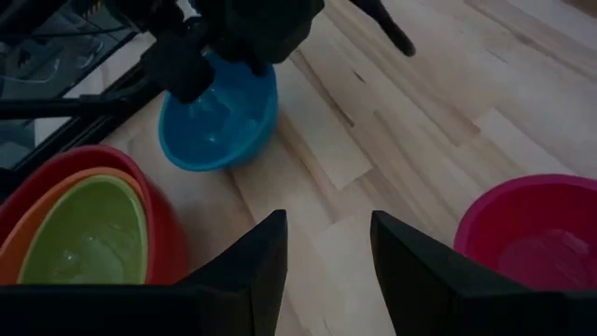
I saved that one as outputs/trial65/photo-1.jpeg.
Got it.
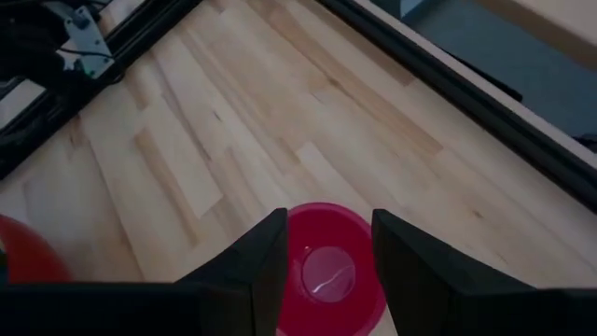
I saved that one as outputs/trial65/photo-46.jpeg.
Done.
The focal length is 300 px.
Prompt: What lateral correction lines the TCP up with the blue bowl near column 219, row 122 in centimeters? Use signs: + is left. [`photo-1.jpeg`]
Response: 10.9

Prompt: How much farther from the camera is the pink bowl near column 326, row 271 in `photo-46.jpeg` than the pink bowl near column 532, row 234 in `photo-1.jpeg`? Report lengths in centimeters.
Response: 6.2

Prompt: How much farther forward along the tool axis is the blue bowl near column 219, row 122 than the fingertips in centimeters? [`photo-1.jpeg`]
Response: 26.5

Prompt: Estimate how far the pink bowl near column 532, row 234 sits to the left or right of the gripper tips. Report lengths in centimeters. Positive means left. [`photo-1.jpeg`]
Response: -16.0

